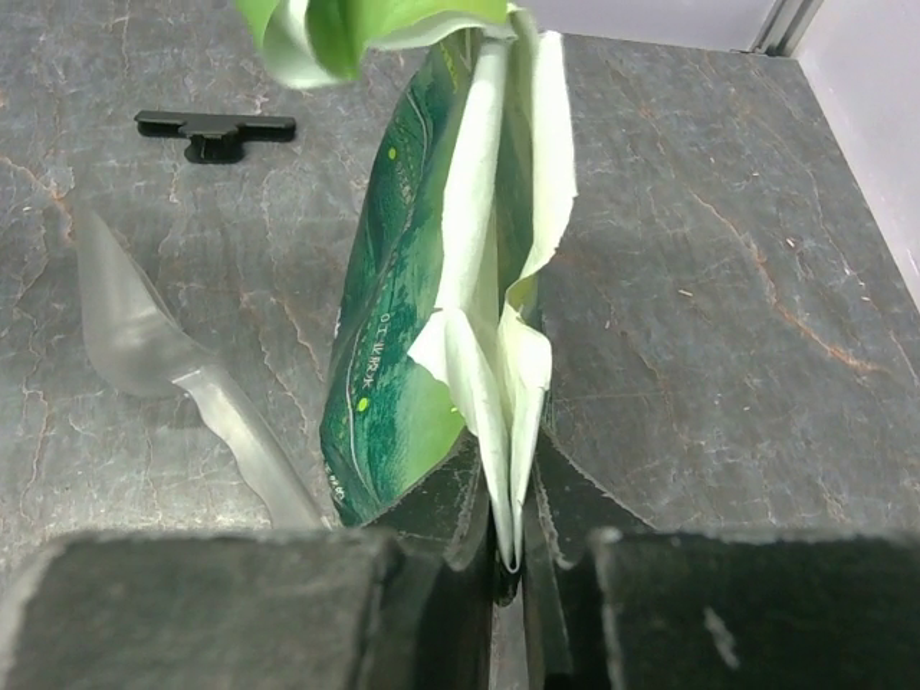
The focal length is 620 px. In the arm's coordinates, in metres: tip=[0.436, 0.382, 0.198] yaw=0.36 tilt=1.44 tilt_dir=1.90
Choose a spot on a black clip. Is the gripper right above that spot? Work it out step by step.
Black clip: at (219, 132)
Spot straight below the gripper: (431, 575)
Error right in the picture ≈ -0.156 m
Error up in the picture ≈ 0.271 m
Picture right, in the arm's axes = (cos(yaw), sin(yaw)) = (cos(0.36), sin(0.36)) = (0.936, 0.352)
Picture up, in the arm's axes = (-sin(yaw), cos(yaw)) = (-0.352, 0.936)
Move = error right * picture right + error up * picture up = -0.156 * (0.936, 0.352) + 0.271 * (-0.352, 0.936) = (-0.241, 0.199) m
Target = tip + move = (0.436, 0.382) + (-0.241, 0.199) = (0.195, 0.581) m
Length of the move = sqrt((-0.241)^2 + 0.199^2) = 0.313 m
Lined up (within 0.02 m)? 0.313 >= 0.02, so no
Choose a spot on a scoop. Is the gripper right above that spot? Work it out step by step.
Scoop: at (147, 358)
Spot straight below the gripper: (431, 575)
Error right in the picture ≈ -0.143 m
Error up in the picture ≈ 0.087 m
Picture right, in the arm's axes = (cos(yaw), sin(yaw)) = (cos(0.36), sin(0.36)) = (0.936, 0.352)
Picture up, in the arm's axes = (-sin(yaw), cos(yaw)) = (-0.352, 0.936)
Move = error right * picture right + error up * picture up = -0.143 * (0.936, 0.352) + 0.087 * (-0.352, 0.936) = (-0.164, 0.031) m
Target = tip + move = (0.436, 0.382) + (-0.164, 0.031) = (0.272, 0.413) m
Length of the move = sqrt((-0.164)^2 + 0.031^2) = 0.167 m
Lined up (within 0.02 m)? 0.167 >= 0.02, so no
